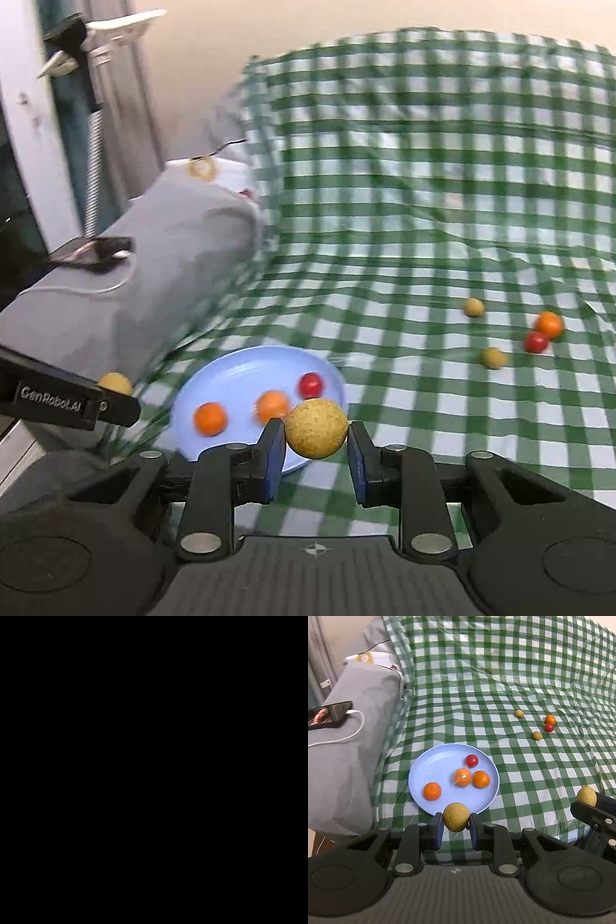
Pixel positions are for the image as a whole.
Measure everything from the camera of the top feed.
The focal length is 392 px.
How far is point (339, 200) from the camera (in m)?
0.732
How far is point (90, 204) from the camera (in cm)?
77.0
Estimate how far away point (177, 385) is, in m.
0.480
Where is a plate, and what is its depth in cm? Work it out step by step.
Pixel: (221, 377)
Edge pixels: (170, 423), (334, 367)
Span in the image = √((334 − 170)² + (423 − 367)²) = 173 px
Real span ≈ 20.0 cm
Depth = focal length × real span ÷ span in the image = 392 × 20.0 ÷ 173 = 45.3 cm
